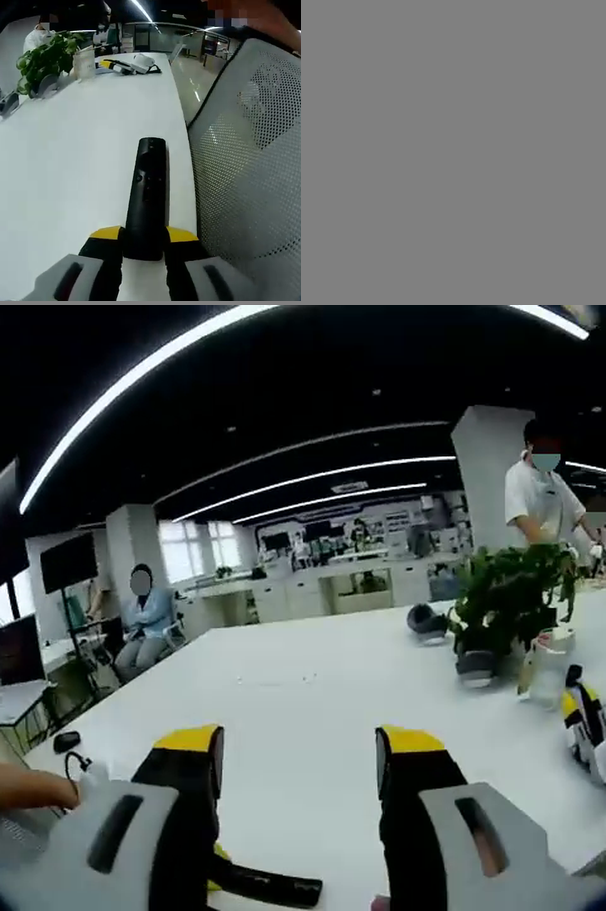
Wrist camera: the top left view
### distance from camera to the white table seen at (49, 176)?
I'd estimate 153 millimetres.

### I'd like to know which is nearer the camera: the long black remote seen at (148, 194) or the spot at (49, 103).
It's the long black remote seen at (148, 194).

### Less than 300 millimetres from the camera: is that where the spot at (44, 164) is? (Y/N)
Y

